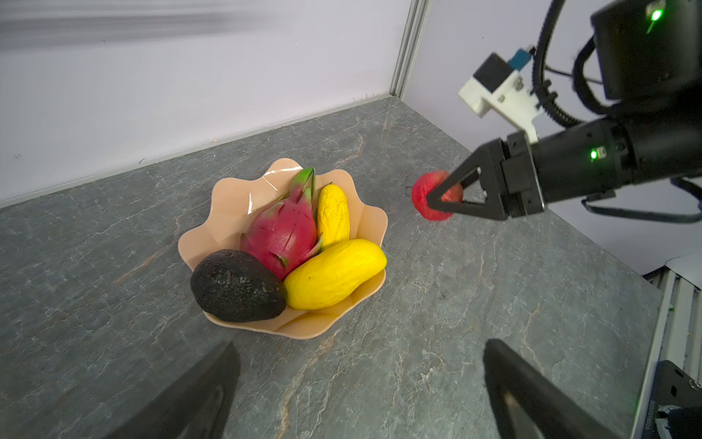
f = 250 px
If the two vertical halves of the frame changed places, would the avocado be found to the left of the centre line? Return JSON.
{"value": "no"}
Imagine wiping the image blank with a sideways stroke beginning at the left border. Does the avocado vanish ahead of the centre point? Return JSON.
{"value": "yes"}
